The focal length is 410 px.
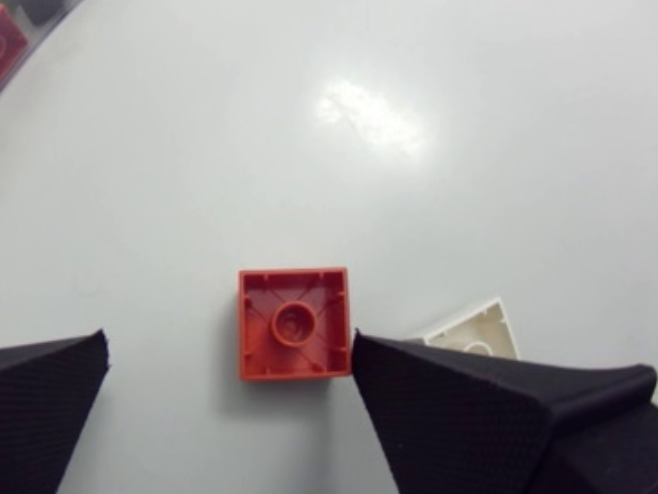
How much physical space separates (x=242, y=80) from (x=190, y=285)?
86 mm

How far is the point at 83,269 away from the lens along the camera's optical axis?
0.418 feet

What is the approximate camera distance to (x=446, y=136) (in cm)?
16.4

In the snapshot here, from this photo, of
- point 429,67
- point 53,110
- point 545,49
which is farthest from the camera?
point 545,49

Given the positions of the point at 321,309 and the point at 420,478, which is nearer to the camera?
the point at 420,478

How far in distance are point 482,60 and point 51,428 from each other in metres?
0.22

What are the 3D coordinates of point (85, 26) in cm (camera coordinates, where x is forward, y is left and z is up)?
(15.2, 11.2, 11.0)

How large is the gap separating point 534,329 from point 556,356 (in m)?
0.02

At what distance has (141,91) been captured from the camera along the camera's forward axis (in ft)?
0.48

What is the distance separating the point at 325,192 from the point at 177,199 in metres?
0.05

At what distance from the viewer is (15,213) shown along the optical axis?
0.416ft

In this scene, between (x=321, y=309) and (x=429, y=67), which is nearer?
(x=321, y=309)

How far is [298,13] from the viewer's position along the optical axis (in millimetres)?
169

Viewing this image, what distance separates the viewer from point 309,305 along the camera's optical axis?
12.2 cm

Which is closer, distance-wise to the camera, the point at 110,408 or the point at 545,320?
the point at 110,408

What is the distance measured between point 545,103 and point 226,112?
159mm

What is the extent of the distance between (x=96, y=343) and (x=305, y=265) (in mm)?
74

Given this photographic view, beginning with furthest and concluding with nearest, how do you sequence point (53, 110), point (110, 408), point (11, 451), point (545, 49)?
point (545, 49) → point (53, 110) → point (110, 408) → point (11, 451)

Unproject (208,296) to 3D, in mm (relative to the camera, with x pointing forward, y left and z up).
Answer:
(134, 41, -17)

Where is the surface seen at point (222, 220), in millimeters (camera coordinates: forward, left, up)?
(140, 37, 9)

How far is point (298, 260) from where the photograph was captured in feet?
0.47

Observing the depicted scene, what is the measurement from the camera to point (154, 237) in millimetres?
135

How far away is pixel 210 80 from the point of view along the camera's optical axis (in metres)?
0.15
